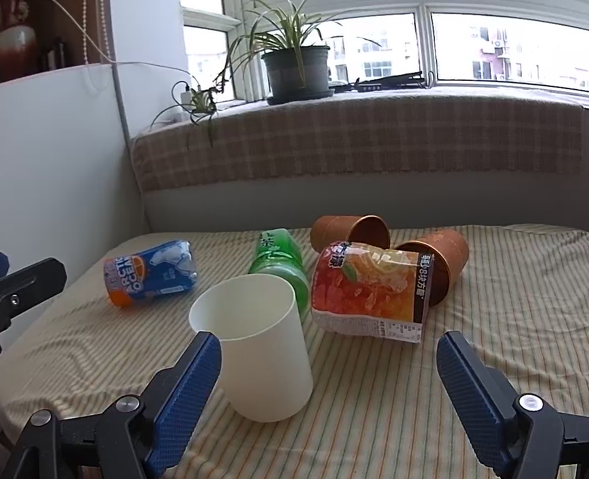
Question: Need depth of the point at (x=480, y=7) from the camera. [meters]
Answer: 0.874 m

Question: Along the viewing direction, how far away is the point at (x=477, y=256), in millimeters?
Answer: 372 mm

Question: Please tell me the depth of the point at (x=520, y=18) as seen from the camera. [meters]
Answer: 0.851 m

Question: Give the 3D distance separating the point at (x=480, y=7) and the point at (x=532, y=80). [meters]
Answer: 0.358 m

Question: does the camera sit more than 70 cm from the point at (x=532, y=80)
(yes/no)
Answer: Yes

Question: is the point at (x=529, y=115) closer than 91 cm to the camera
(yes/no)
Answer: Yes

